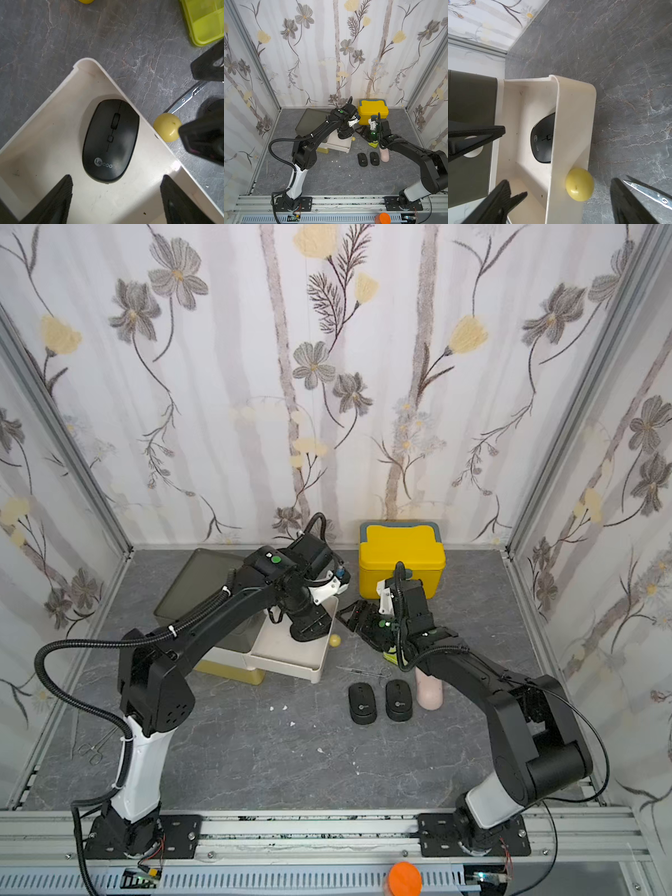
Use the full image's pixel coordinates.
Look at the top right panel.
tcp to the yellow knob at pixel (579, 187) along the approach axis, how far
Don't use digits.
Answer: twenty-two millimetres
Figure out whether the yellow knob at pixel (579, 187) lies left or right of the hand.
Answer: right
